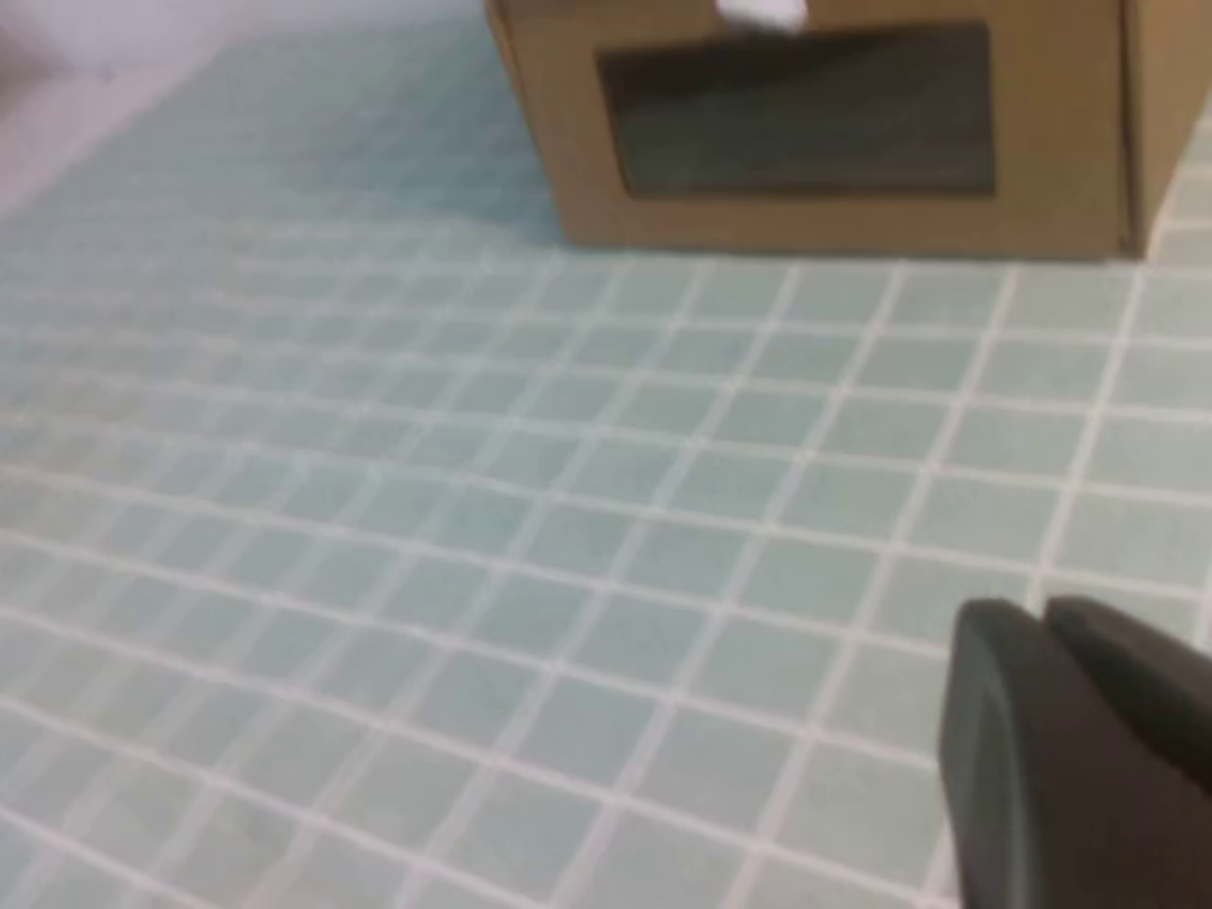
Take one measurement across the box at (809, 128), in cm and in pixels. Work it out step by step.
Real size ≈ 27.8 cm
Edge pixels: (533, 128), (1190, 128)
Size in pixels = 1190 - 533 = 657 px
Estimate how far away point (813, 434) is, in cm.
43.2
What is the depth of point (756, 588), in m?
0.383
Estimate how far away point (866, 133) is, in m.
0.457
